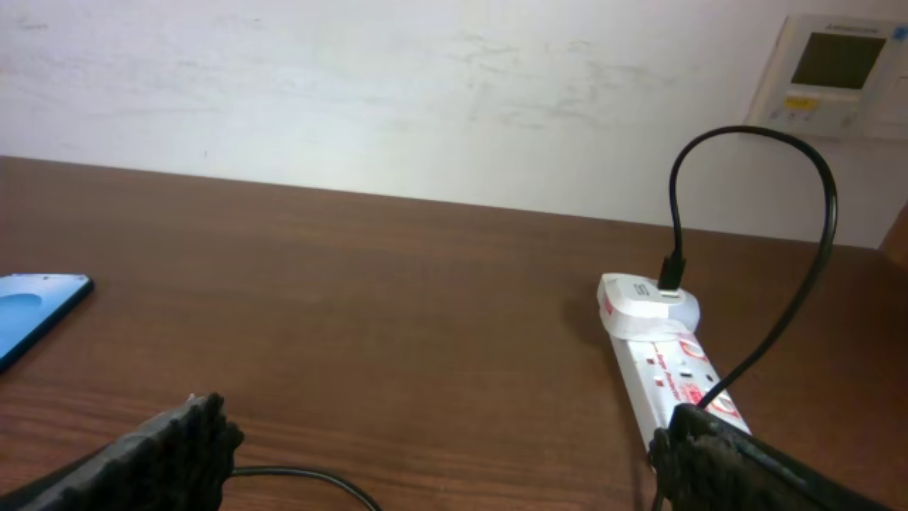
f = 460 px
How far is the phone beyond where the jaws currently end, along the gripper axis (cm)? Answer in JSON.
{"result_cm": 24.7}

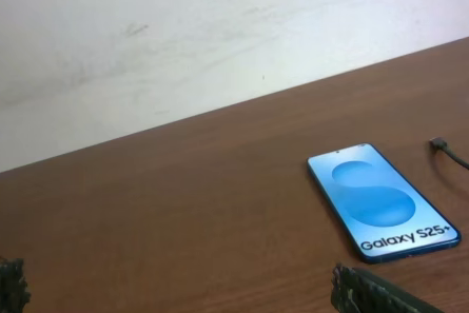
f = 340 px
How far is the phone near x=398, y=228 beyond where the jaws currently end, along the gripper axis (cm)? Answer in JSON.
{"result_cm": 16.1}

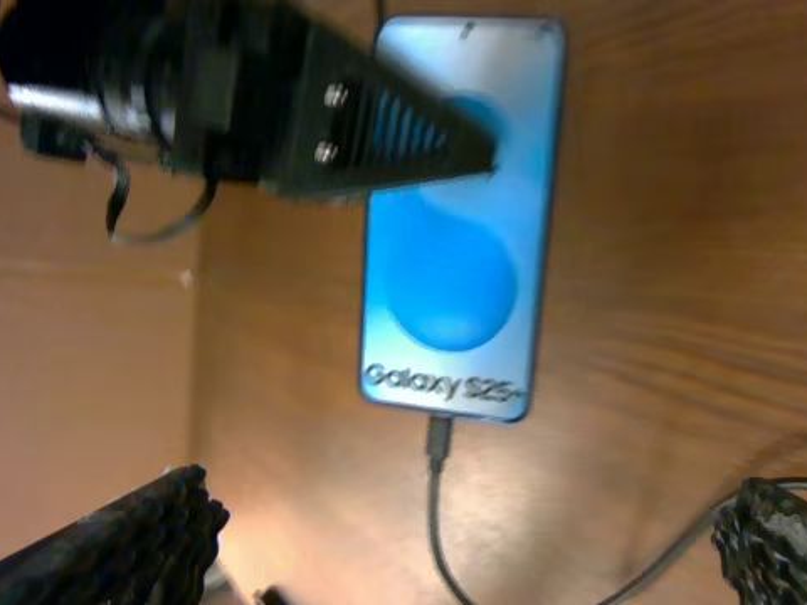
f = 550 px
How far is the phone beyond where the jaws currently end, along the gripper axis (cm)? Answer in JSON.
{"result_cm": 13.5}

